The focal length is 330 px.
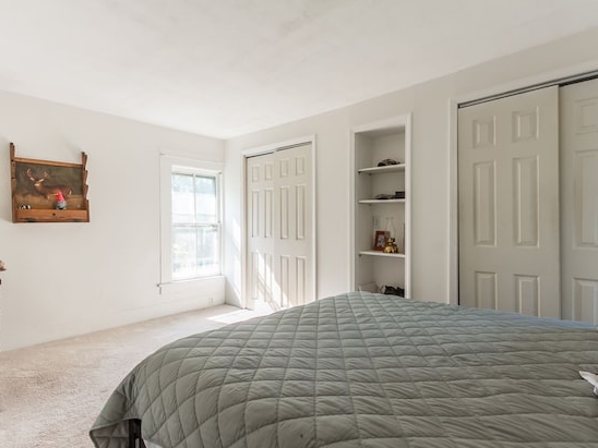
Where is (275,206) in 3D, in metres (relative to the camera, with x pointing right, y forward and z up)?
(-0.30, 4.36, 0.23)

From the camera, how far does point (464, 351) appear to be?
131 centimetres

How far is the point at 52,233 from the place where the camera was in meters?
3.60

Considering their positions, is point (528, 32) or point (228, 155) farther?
point (228, 155)

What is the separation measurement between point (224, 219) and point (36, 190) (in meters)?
2.21

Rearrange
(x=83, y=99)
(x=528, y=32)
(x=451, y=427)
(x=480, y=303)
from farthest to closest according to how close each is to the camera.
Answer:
(x=83, y=99), (x=480, y=303), (x=528, y=32), (x=451, y=427)

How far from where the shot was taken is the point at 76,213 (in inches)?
142

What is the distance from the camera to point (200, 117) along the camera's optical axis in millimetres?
3974

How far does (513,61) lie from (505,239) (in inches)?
52.5

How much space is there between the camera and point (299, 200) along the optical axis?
4.05 m

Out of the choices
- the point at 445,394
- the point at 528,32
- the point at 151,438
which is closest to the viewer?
the point at 445,394

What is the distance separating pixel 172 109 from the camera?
146 inches

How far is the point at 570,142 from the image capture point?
2170 mm

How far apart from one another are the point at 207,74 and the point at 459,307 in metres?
2.63

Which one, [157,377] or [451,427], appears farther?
[157,377]

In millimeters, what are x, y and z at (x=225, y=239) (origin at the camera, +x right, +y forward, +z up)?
(-1103, 5053, -231)

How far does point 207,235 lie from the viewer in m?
4.97

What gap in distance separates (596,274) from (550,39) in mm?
1627

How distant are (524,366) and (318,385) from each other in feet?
2.54

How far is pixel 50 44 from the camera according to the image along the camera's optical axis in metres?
2.40

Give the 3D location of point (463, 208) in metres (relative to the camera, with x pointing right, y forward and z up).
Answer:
(1.38, 2.67, 0.13)

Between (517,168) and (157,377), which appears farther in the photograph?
(517,168)

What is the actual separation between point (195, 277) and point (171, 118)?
2173mm
